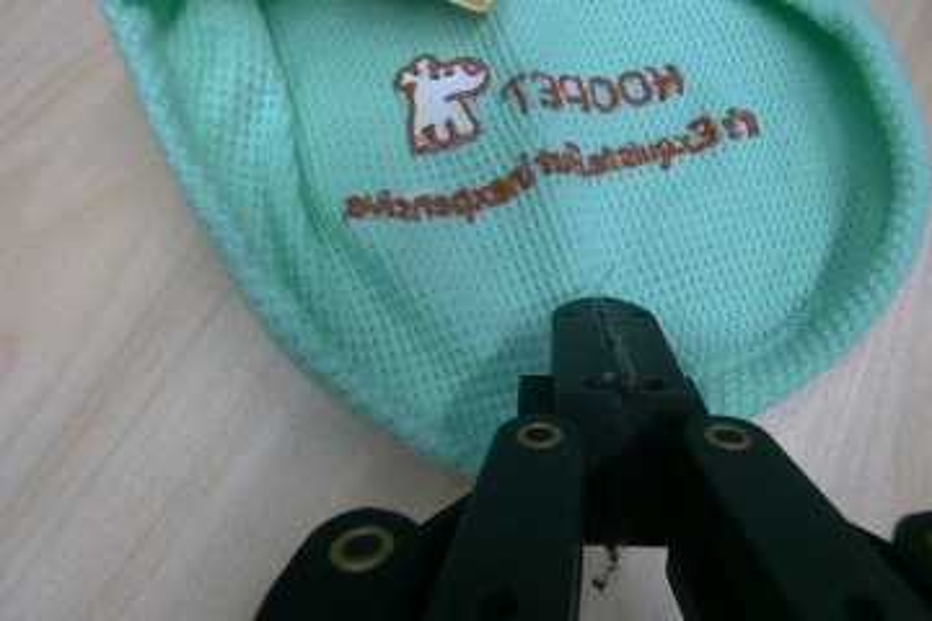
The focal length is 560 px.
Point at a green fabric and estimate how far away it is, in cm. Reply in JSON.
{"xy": [744, 226], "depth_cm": 12.3}
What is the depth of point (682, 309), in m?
0.101
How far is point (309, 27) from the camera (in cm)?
10.6
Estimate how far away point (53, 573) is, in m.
0.095
